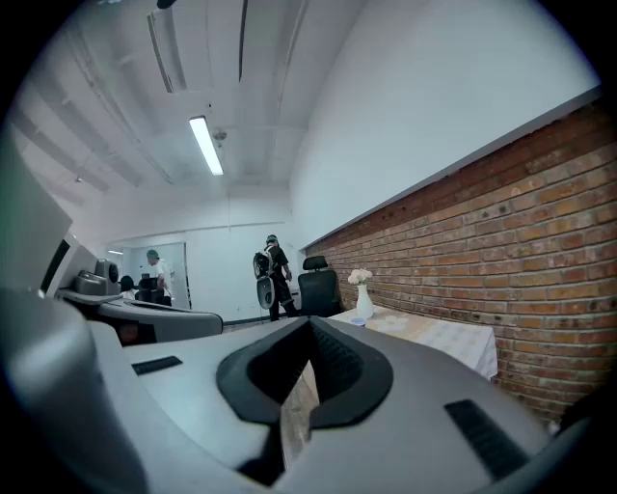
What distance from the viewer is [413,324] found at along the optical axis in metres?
0.575

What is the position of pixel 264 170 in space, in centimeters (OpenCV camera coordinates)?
(-105.1, -174.5, 302.5)

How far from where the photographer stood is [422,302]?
2.436 ft

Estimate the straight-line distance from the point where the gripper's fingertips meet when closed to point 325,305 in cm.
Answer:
175.3

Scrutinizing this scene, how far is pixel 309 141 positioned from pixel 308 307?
232.3 cm

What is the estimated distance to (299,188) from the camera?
2.656 metres

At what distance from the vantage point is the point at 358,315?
0.825 meters

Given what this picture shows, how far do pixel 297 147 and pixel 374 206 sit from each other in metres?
2.219

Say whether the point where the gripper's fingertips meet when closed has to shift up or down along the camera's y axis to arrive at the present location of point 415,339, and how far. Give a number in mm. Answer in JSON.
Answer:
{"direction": "down", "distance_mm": 326}

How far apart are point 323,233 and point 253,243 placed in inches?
77.47

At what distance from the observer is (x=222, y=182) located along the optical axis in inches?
122.92

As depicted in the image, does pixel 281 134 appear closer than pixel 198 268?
Yes

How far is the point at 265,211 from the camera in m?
3.295

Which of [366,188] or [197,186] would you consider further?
[197,186]

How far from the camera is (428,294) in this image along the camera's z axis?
707mm

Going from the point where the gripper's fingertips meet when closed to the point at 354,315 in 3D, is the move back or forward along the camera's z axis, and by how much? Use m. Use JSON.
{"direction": "forward", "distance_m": 0.771}

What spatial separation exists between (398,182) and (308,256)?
250.8cm

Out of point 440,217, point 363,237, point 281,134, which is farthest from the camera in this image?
point 281,134

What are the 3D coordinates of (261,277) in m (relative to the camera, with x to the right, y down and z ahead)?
(-0.646, 0.406, 1.848)

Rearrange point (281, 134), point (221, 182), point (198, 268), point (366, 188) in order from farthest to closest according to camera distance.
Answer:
point (221, 182) > point (198, 268) > point (281, 134) > point (366, 188)

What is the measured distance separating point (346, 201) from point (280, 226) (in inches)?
91.86

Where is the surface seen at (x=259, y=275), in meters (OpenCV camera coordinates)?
(-0.678, 0.385, 1.864)

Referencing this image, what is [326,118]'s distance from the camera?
131.3cm

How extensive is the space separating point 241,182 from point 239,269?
210.2 cm

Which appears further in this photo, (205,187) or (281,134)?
(205,187)

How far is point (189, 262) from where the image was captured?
2727 millimetres

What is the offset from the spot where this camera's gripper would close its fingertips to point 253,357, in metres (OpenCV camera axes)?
(-0.018, -0.005, -0.055)
